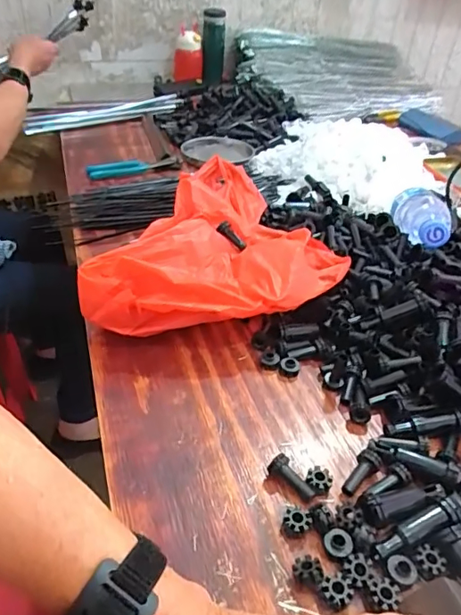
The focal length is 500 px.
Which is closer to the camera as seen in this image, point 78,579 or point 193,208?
point 78,579

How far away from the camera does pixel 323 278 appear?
0.512 m

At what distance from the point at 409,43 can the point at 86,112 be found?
38.27 inches

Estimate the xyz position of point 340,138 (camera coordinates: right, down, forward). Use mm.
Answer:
(183, -284, 855)

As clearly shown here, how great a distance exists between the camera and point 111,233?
672 millimetres

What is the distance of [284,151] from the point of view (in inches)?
35.38

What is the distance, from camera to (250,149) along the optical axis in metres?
0.930

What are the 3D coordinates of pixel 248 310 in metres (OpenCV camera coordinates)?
(0.016, 0.003, 0.469)

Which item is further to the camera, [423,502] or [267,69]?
[267,69]

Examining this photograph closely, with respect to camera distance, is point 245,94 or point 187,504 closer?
point 187,504

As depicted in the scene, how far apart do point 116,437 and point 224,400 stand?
0.326ft

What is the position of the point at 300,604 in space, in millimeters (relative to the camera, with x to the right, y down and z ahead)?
(43, 186, 315)

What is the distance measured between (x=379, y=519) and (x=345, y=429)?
91mm

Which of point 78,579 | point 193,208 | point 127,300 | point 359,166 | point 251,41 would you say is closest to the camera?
point 78,579

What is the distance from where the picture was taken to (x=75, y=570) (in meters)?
0.247

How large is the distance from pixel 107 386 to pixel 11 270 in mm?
570

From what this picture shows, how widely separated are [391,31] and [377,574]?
149.1 centimetres

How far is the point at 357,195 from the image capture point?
2.498 ft

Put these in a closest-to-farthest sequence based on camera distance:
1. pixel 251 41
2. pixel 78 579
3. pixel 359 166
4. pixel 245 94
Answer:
1. pixel 78 579
2. pixel 359 166
3. pixel 245 94
4. pixel 251 41

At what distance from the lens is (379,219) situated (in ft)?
2.067

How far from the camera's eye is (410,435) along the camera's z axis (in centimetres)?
41.4

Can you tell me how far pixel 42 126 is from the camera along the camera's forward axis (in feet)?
3.313

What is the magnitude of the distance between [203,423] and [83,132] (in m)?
0.839
